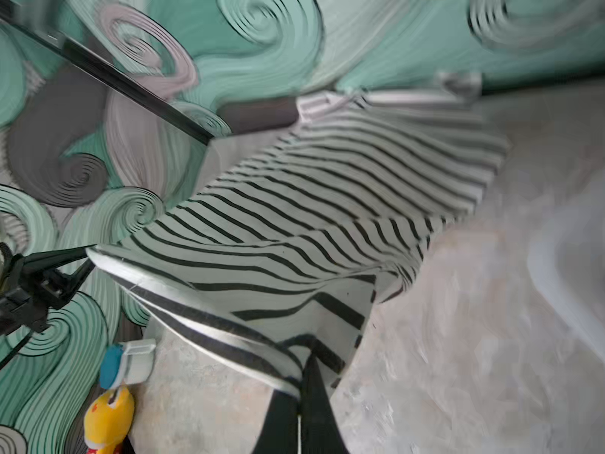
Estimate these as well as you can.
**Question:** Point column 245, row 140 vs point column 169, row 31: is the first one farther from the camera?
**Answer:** yep

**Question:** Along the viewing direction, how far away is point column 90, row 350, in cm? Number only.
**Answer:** 62.6

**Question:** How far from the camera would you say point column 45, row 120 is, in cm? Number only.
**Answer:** 52.3

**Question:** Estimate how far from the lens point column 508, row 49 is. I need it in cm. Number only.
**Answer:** 29.7

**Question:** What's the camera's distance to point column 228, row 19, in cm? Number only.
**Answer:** 37.5

